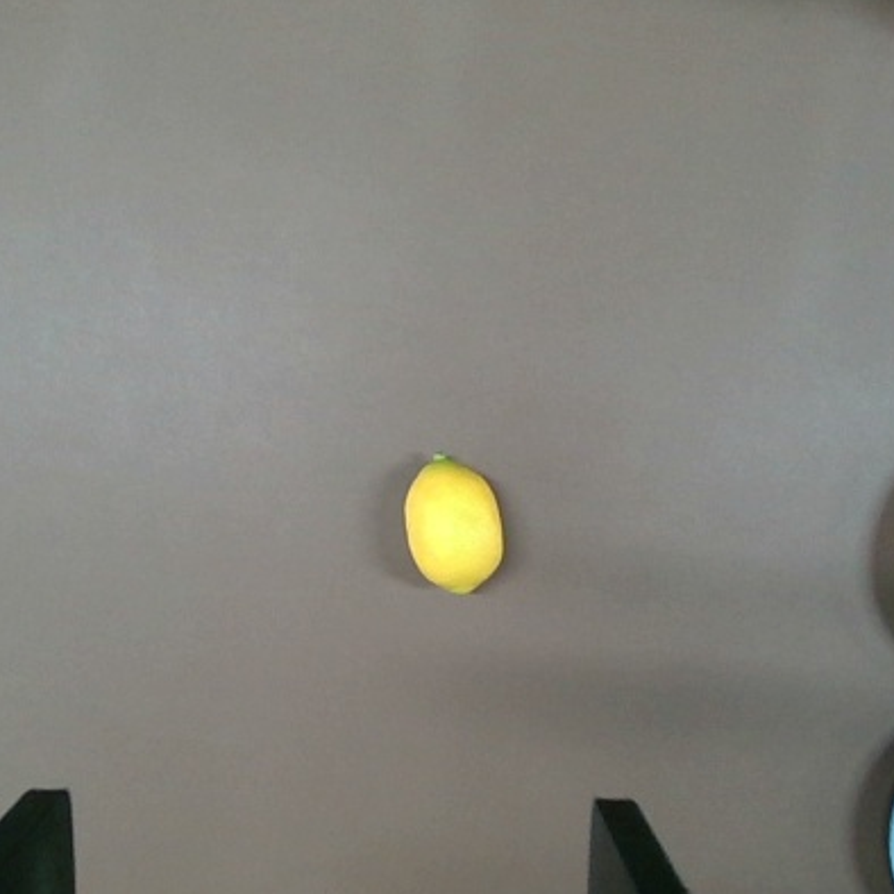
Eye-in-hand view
(1) How wide is the lemon where the fingers would close on it? I need it in inches.
Solution: ~2.4 inches
(2) How far back from the lens is the lemon? I need it in inches.
Solution: ~22.2 inches
(3) How long is it, the lemon? I need it in inches.
Solution: ~3.6 inches
